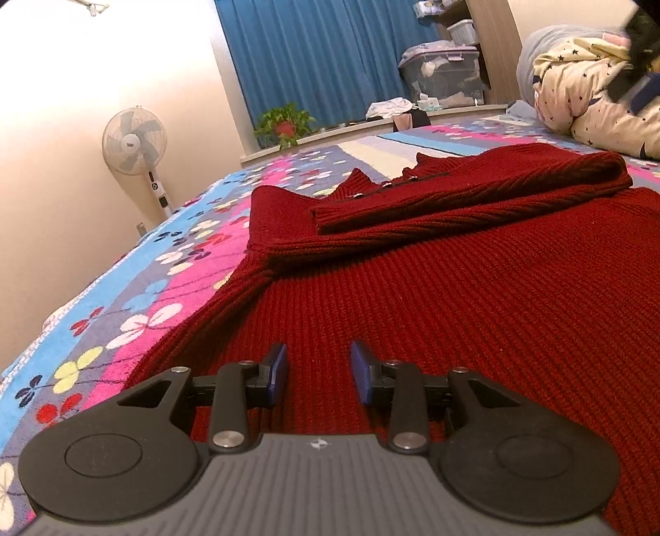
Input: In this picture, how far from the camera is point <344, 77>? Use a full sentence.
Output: From the lens, point <344, 77> is about 2.192 meters away.
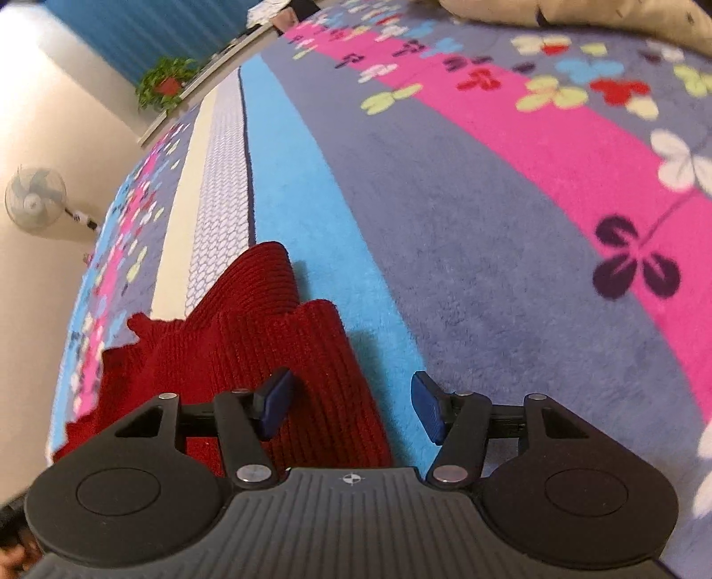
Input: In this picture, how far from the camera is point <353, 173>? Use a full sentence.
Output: From the lens, point <353, 173> is about 0.302 meters away.
